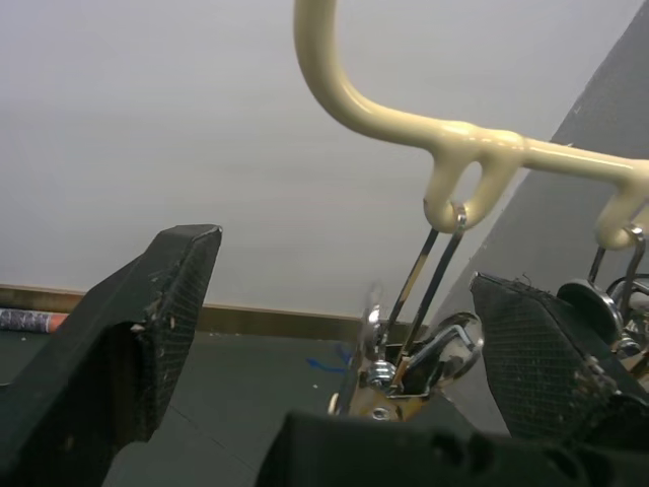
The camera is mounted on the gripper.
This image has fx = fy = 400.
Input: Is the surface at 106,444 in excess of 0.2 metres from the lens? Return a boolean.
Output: False
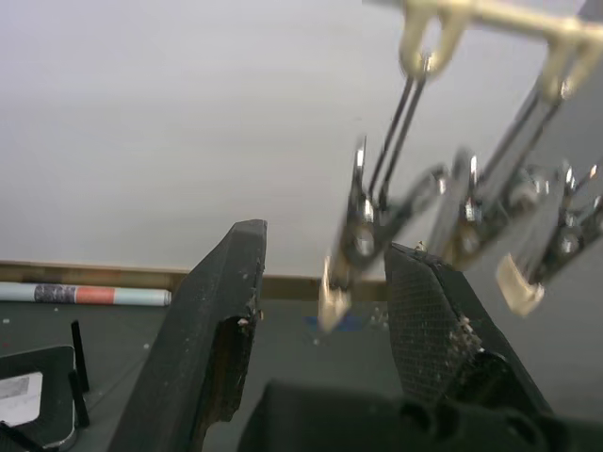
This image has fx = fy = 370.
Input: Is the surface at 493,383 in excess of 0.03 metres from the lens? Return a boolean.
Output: True
